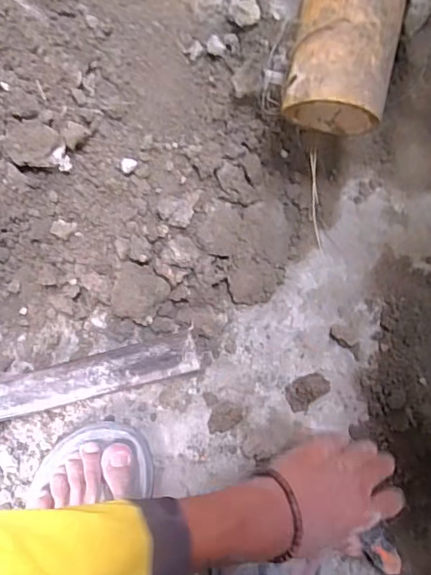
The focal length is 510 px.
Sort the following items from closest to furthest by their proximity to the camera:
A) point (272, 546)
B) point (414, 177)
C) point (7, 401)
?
point (272, 546) → point (7, 401) → point (414, 177)

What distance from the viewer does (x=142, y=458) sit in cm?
47.5

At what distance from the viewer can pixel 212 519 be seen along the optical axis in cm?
33.0

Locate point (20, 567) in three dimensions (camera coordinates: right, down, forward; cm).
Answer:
(-10.4, 14.8, 25.1)

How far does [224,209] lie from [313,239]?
0.314ft

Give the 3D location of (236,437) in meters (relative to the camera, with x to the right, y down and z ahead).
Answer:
(0.021, 0.150, 0.499)

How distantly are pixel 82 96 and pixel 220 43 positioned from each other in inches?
5.19

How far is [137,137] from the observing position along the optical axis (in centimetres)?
50.0

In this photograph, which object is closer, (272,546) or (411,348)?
(272,546)

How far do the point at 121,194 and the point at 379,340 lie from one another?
28.5cm

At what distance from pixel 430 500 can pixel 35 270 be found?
0.430 m

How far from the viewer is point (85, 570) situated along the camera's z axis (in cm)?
26.8

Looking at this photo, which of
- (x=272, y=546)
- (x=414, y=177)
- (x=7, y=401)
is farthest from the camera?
(x=414, y=177)

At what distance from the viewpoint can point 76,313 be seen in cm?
47.6

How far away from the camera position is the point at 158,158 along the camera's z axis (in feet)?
1.634

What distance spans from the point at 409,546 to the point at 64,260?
438 mm

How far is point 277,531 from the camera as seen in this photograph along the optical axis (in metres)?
0.351

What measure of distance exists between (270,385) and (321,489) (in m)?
0.148

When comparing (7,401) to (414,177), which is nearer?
(7,401)

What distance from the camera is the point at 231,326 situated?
503 mm

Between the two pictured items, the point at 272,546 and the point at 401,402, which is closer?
the point at 272,546

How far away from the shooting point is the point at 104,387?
47.4cm

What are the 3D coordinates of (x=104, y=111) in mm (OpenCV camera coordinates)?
(-103, -161, 490)
